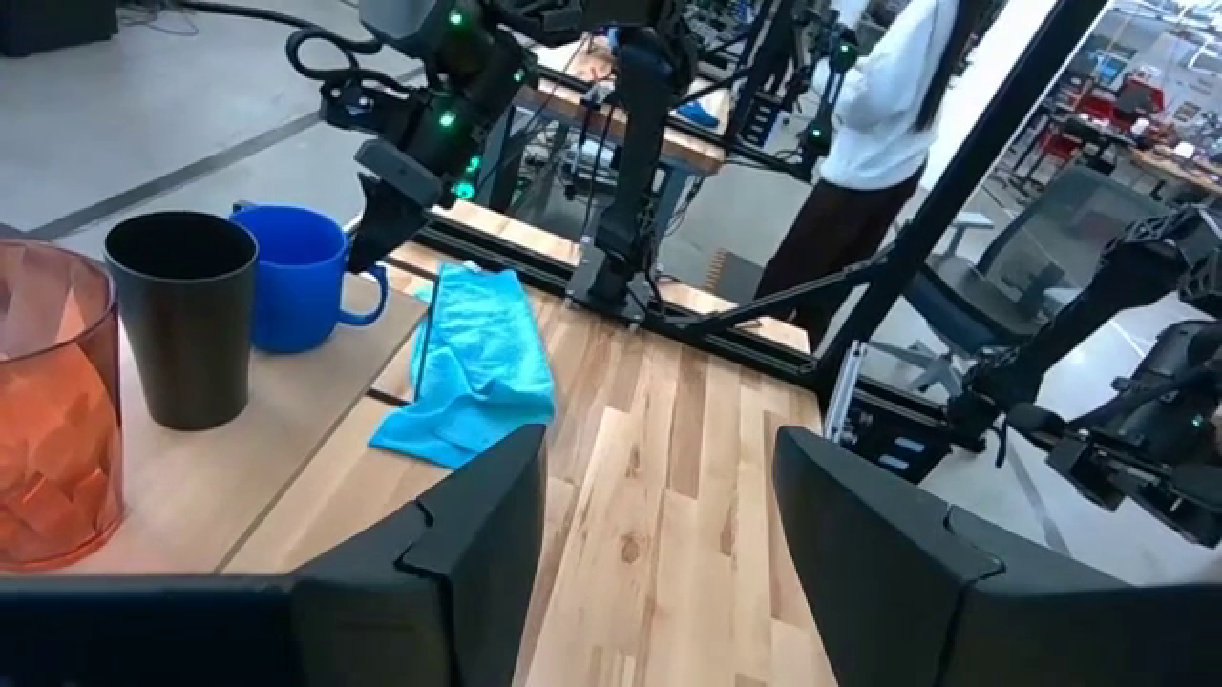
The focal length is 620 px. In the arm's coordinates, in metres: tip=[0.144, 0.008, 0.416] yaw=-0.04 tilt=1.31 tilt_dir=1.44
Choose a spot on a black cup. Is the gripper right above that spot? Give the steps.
Black cup: pixel (180, 254)
Spot straight below the gripper: below the image
Gap right in the image ≈ -0.241 m
Gap up in the image ≈ 0.267 m
Image right, in the arm's axes = (cos(yaw), sin(yaw)) = (cos(-0.04), sin(-0.04)) = (0.999, -0.040)
Image up, in the arm's axes = (-sin(yaw), cos(yaw)) = (0.040, 0.999)
Move = gap right × image right + gap up × image up = -0.241 × (0.999, -0.040) + 0.267 × (0.040, 0.999) = (-0.230, 0.276) m
Goal = tip + move = (0.144, 0.008) + (-0.230, 0.276) = (-0.086, 0.284) m
Distance to move = √((-0.230)² + 0.276²) = 0.359 m
Lined up (within 0.02 m)? 0.359 ≥ 0.02, so no
